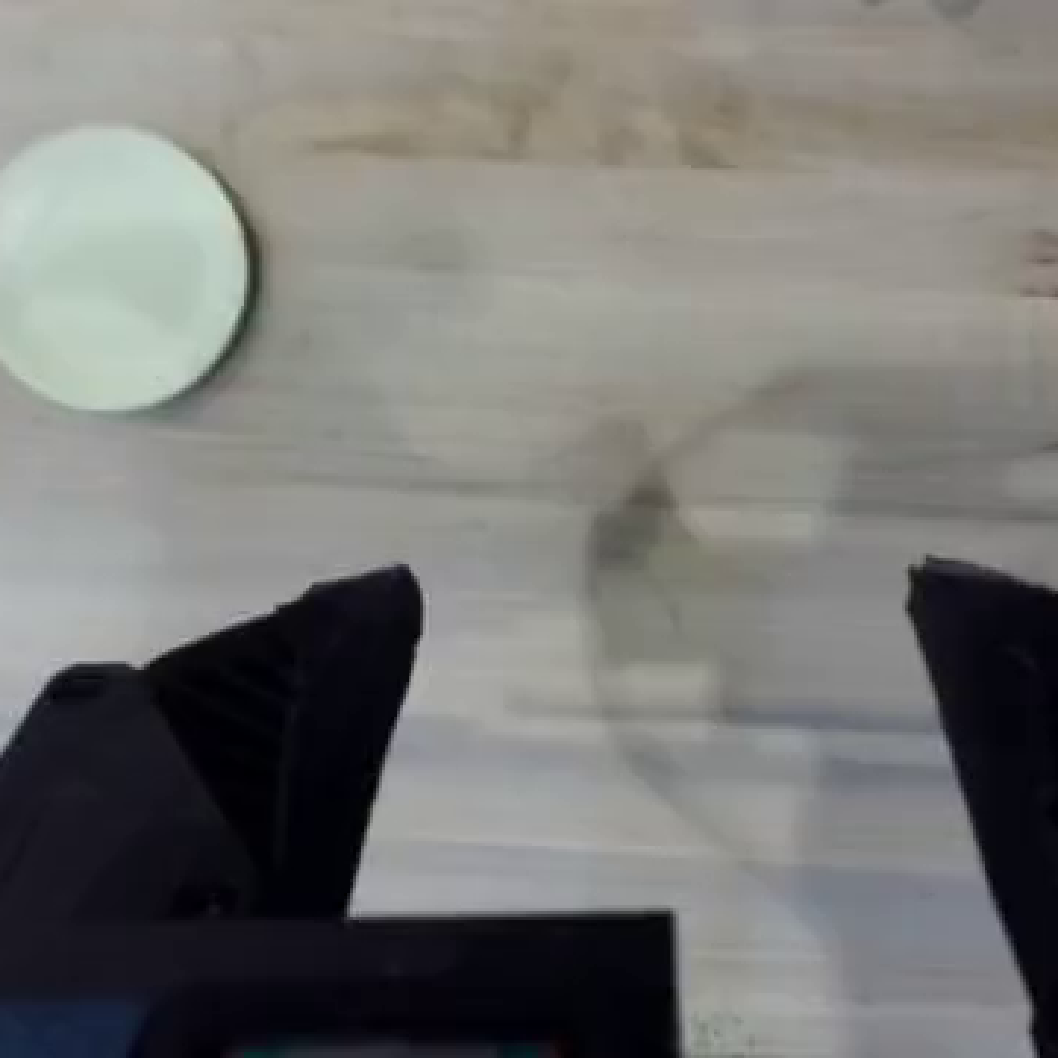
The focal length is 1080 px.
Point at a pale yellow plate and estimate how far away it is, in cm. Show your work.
Pixel: (107, 265)
Edge pixels: (110, 127), (110, 412)
Apparent span = 412 - 127 = 285 px
True span ≈ 11.5 cm
Distance from the camera = focal length × true span / apparent span = 1080 × 11.5 / 285 = 43.6 cm
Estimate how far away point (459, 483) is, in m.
0.434
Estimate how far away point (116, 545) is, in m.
0.441
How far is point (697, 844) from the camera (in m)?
0.439
